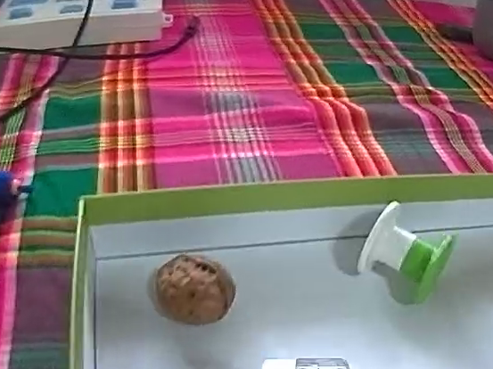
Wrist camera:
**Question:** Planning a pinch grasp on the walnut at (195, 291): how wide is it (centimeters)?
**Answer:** About 3.0 cm, judging by the image.

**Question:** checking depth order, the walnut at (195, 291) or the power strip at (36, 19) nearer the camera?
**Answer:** That's the walnut.

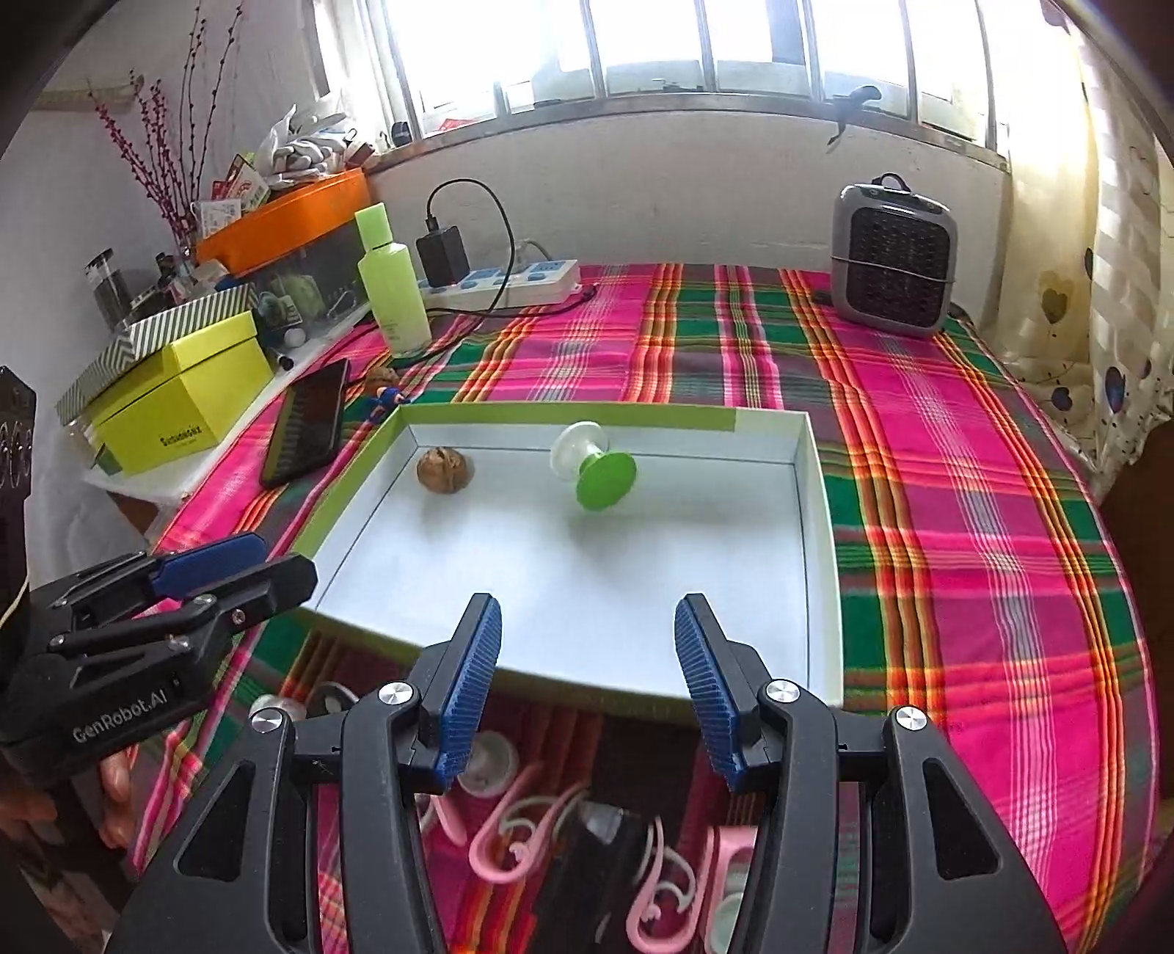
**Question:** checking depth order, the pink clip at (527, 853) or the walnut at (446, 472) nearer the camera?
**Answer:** That's the pink clip.

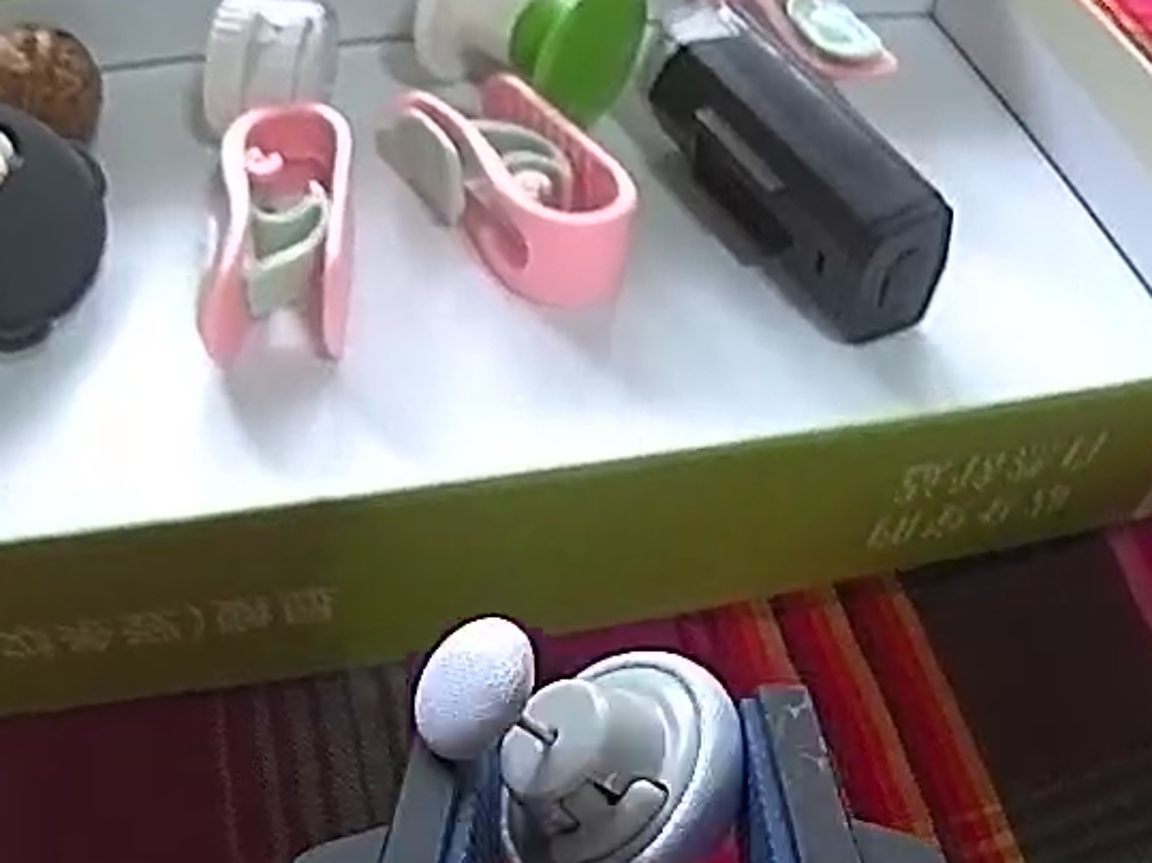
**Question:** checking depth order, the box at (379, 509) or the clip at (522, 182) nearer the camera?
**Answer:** That's the box.

